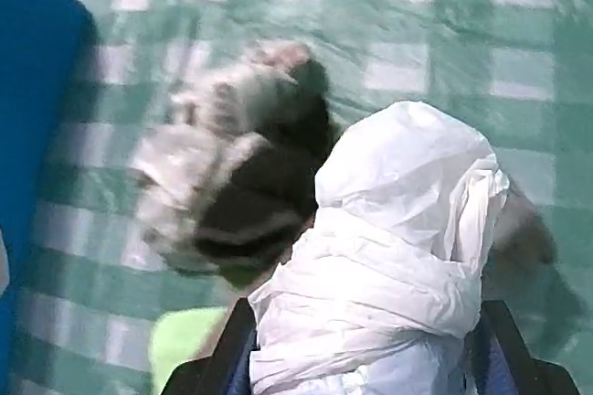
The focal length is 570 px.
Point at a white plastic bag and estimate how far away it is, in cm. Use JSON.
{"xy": [365, 319], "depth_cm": 9.3}
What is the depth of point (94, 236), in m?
0.326
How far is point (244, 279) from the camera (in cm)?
28.1
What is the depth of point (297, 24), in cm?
34.0
